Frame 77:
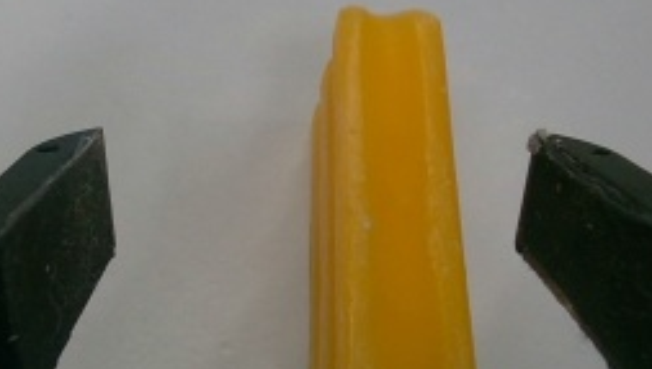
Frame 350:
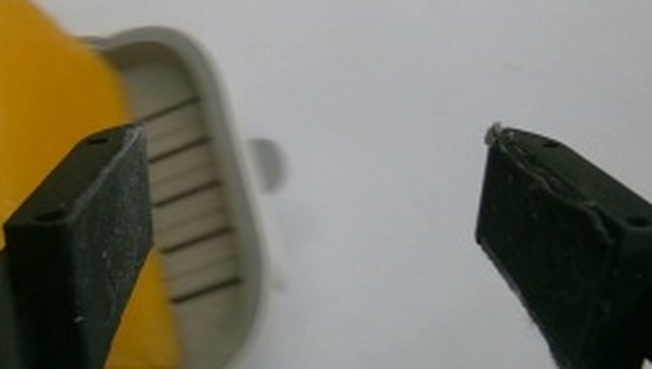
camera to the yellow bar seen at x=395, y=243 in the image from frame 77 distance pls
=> 13.6 cm.
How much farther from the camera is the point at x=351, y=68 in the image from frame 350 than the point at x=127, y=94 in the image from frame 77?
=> 7.0 cm.
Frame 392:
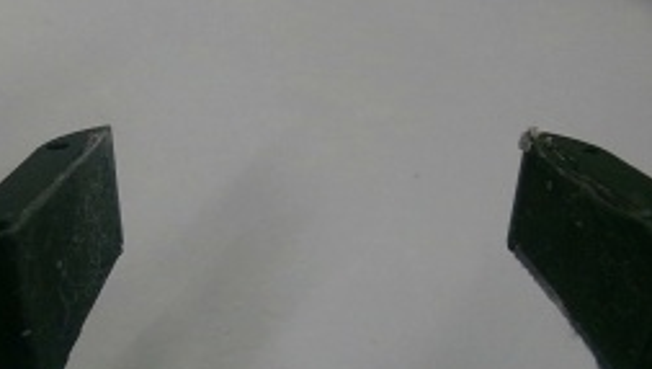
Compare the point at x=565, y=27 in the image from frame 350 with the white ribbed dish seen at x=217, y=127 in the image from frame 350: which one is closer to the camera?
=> The white ribbed dish seen at x=217, y=127 in the image from frame 350.
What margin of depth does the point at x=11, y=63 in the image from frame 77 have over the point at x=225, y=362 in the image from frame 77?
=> 3.1 cm.
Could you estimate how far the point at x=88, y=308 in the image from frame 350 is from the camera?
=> 7.7 cm.
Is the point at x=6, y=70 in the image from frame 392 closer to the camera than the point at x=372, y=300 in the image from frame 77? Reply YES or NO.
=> NO.
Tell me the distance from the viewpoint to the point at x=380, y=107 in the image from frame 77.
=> 14.9 cm.
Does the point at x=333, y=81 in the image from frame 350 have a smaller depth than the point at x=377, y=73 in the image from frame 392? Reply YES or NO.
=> NO.
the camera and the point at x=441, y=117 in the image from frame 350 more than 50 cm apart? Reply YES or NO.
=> NO.
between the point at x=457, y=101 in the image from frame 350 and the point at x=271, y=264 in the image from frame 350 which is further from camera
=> The point at x=457, y=101 in the image from frame 350.
